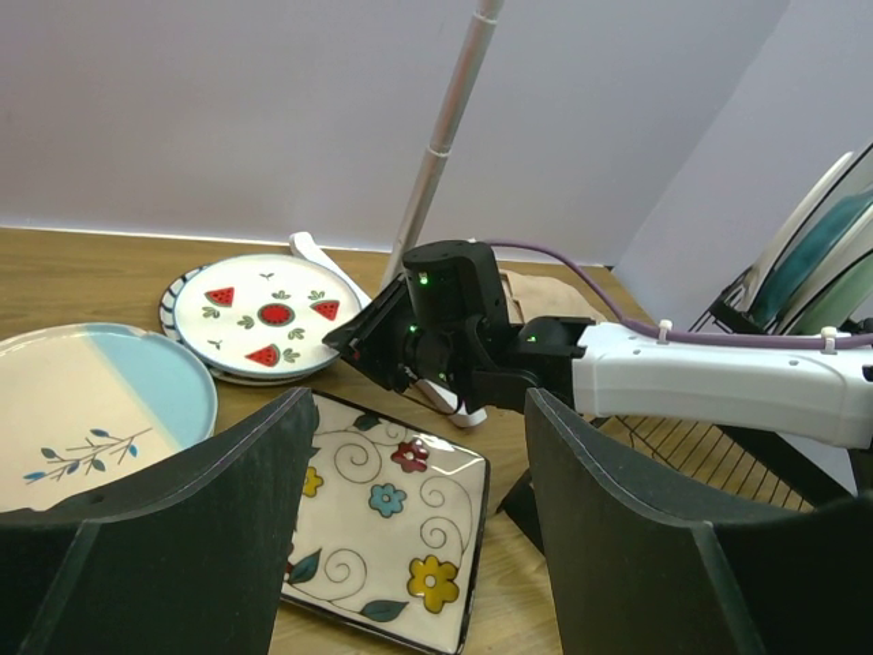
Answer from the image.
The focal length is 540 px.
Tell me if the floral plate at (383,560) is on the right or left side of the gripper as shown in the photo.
left
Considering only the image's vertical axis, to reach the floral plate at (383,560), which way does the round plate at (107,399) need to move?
down
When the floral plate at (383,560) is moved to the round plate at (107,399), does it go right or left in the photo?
left
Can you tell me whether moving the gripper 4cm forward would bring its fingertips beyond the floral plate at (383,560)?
no
